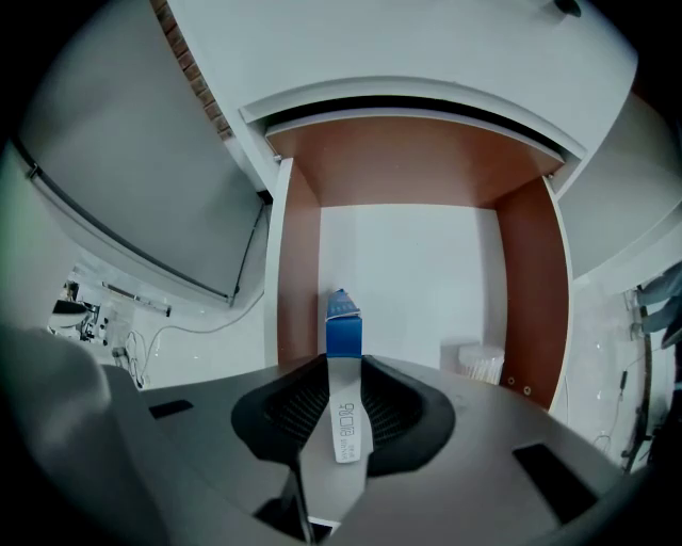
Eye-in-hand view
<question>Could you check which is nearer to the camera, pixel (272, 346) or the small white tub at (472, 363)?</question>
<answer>Pixel (272, 346) is nearer the lens.</answer>
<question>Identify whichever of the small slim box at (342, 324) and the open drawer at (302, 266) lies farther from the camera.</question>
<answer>That would be the open drawer.</answer>
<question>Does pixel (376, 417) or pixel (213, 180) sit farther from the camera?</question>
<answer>It's pixel (213, 180).</answer>
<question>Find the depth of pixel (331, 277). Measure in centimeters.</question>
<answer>It's about 20.8 centimeters away.</answer>
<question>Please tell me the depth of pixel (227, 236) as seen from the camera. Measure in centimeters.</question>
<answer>About 53.0 centimeters.</answer>
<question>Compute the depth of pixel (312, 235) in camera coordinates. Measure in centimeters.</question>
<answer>Approximately 18.9 centimeters.</answer>
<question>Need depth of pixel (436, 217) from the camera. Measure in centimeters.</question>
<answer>I'd say 20.1 centimeters.</answer>
